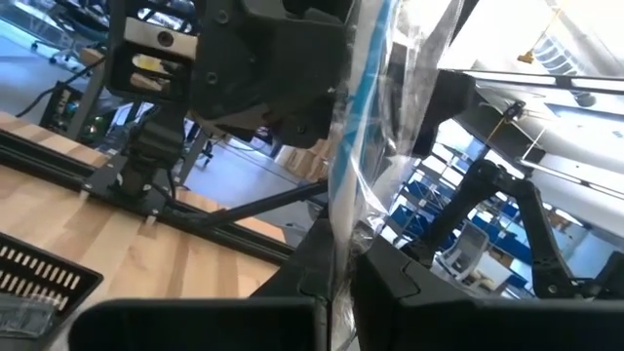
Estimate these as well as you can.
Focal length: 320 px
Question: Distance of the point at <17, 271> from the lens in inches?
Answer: ~12.1 inches

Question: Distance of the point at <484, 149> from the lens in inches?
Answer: ~180.1 inches

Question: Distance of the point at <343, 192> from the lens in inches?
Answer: ~3.3 inches

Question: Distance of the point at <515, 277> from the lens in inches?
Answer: ~150.8 inches

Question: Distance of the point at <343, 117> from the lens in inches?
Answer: ~3.2 inches

